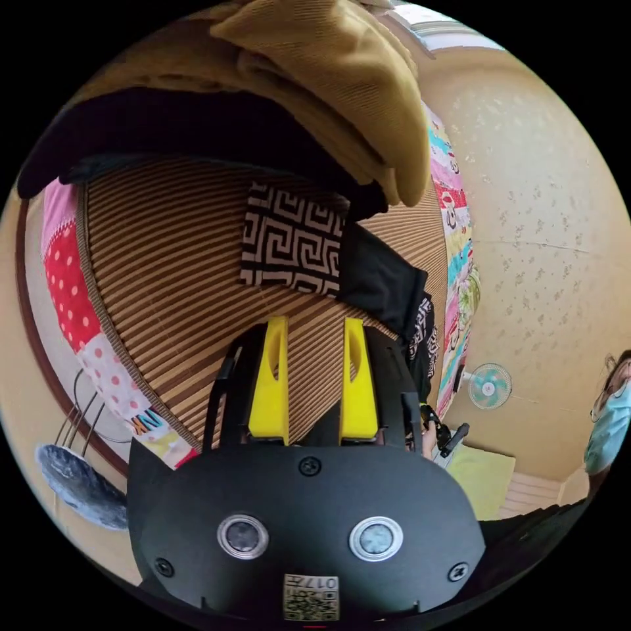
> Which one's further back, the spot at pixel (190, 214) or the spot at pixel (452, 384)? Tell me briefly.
The spot at pixel (452, 384) is deeper.
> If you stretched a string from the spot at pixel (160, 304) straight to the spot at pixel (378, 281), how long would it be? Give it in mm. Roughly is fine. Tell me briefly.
Looks like 359 mm.
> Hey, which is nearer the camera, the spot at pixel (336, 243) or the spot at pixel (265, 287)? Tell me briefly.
The spot at pixel (265, 287).
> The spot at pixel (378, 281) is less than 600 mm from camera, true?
Yep.
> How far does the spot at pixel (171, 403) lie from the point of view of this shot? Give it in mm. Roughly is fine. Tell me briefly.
Looks like 171 mm.
